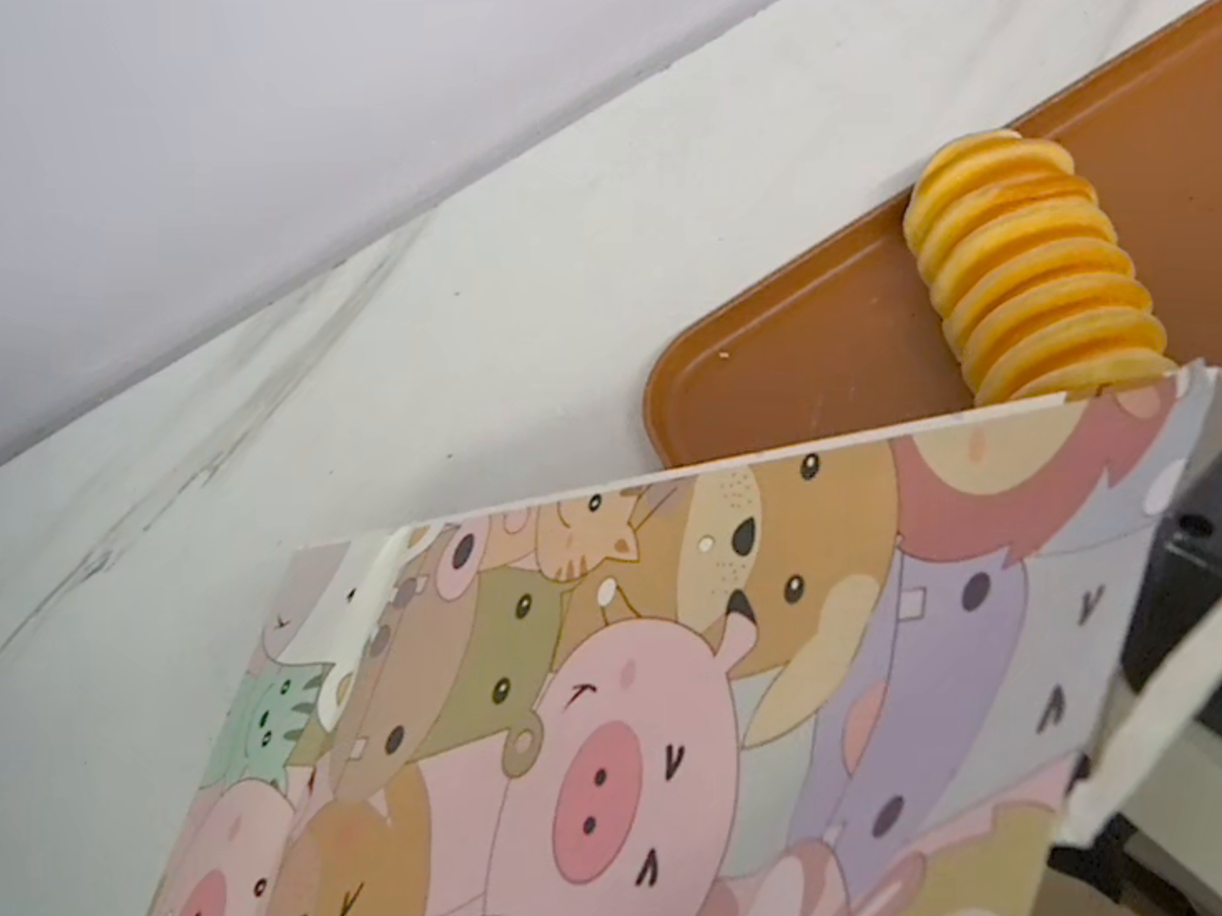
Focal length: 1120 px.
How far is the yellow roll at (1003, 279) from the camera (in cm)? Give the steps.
Physical size ≈ 6.4 cm
Edge pixels: (937, 307), (1114, 235)
Size in pixels = √((1114 − 937)² + (307 − 235)²) = 191 px
Depth = focal length × physical size / size in pixels = 1120 × 6.4 / 191 = 37.5 cm
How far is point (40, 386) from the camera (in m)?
0.556
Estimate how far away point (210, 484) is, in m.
0.496
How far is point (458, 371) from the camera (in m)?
0.487
